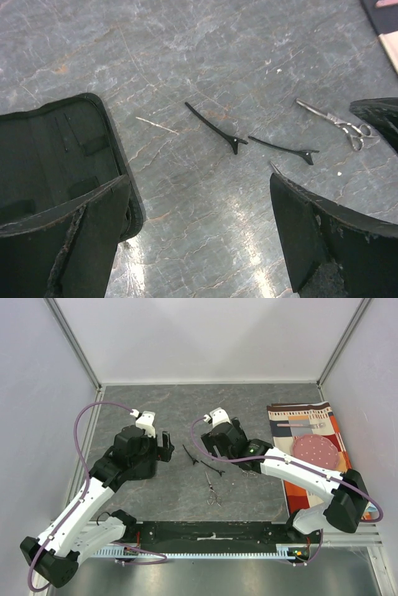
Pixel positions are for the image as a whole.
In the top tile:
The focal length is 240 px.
(1) From the wrist camera view, how far is the pouch at 50,156 from the fingertips? Report lengths in centimeters. Answer in JSON.
Solution: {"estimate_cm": 28.0}
